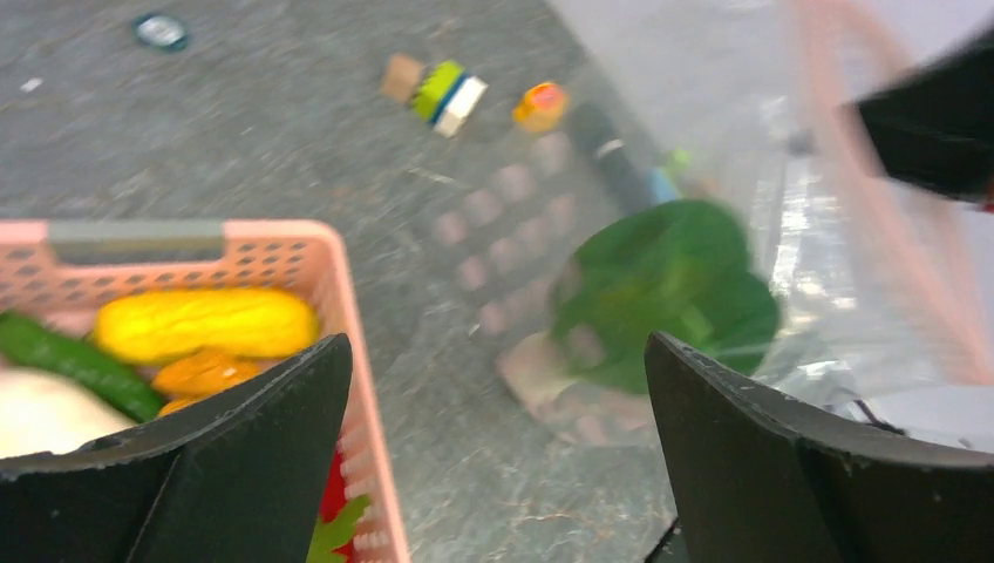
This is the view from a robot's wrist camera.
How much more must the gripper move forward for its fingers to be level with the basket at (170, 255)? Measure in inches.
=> 4.9 inches or so.
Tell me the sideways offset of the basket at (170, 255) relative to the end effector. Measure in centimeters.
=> Estimate: 19.7 centimeters left.
